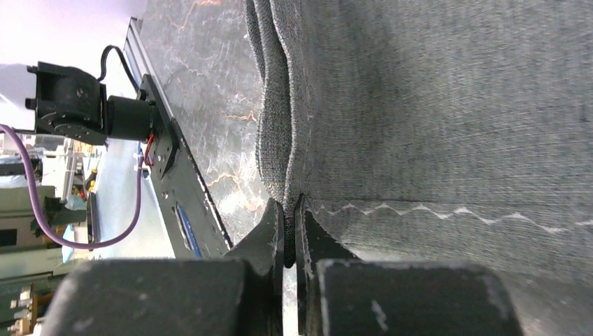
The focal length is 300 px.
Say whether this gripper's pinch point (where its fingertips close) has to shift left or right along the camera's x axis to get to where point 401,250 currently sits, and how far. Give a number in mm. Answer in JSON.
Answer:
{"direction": "right", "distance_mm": 60}

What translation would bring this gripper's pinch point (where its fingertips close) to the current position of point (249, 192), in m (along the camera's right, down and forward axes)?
(-0.040, 0.005, 0.131)

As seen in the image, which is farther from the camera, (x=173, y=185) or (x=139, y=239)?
(x=139, y=239)

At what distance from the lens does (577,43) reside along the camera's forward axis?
0.387 feet

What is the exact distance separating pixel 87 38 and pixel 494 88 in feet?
2.44

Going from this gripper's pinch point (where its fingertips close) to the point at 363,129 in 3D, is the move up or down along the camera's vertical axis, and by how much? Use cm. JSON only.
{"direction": "up", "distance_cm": 4.1}

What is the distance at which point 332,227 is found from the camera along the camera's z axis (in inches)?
7.77

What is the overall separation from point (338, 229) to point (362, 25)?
132mm

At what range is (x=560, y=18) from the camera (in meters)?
0.12

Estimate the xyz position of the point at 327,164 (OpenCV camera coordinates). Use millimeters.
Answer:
(22, -3, 200)

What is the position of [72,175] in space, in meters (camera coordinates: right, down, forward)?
(-0.937, 0.026, 1.261)

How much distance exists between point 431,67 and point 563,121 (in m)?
0.06

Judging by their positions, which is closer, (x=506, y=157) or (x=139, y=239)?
(x=506, y=157)

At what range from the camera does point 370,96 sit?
18.7cm

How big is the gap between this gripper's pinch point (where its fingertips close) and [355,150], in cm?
6.4

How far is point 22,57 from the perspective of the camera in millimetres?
585

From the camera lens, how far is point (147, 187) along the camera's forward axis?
497 mm

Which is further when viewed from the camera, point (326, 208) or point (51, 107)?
point (51, 107)

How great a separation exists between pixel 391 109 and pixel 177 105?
0.34 metres

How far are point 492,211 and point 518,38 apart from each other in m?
0.08

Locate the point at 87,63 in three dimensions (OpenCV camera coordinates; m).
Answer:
(-0.448, -0.229, 0.648)

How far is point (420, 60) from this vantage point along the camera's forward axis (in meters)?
0.16

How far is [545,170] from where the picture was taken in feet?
0.41

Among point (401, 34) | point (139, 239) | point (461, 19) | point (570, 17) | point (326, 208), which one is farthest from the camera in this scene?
point (139, 239)

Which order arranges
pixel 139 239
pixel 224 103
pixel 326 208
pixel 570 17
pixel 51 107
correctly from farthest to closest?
1. pixel 139 239
2. pixel 51 107
3. pixel 224 103
4. pixel 326 208
5. pixel 570 17

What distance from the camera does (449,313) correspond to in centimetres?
3.1

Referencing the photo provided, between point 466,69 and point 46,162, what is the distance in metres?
1.58
